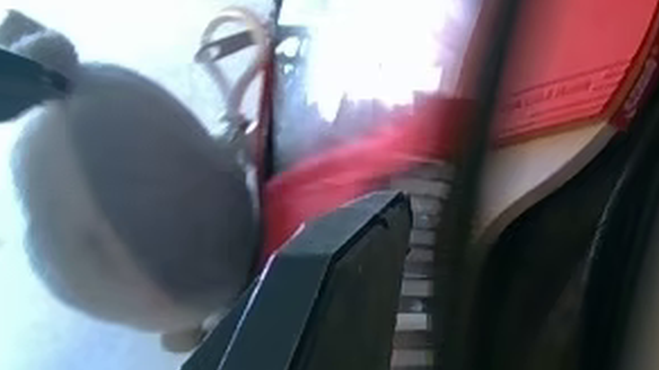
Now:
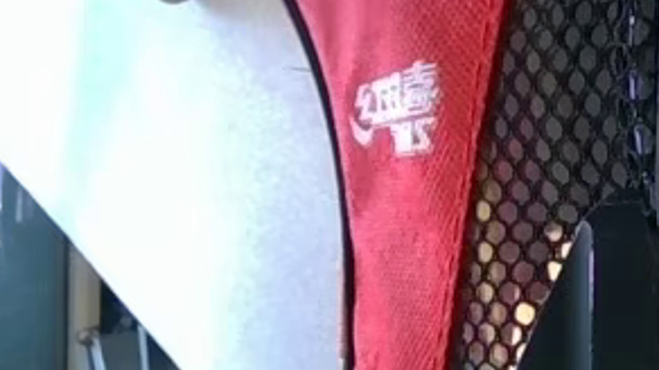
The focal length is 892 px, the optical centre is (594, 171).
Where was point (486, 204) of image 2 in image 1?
out of view
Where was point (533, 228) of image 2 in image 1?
out of view
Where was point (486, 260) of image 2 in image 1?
out of view
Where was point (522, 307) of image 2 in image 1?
out of view
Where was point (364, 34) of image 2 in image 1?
out of view
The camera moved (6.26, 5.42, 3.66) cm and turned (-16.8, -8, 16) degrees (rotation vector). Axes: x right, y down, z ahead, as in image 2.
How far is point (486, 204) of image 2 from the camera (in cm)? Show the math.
Match in image 1: out of view, so can't triangulate
Estimated depth ≈ 14.5 cm
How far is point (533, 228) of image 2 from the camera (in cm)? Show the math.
Match in image 1: out of view, so can't triangulate
Estimated depth ≈ 13.8 cm
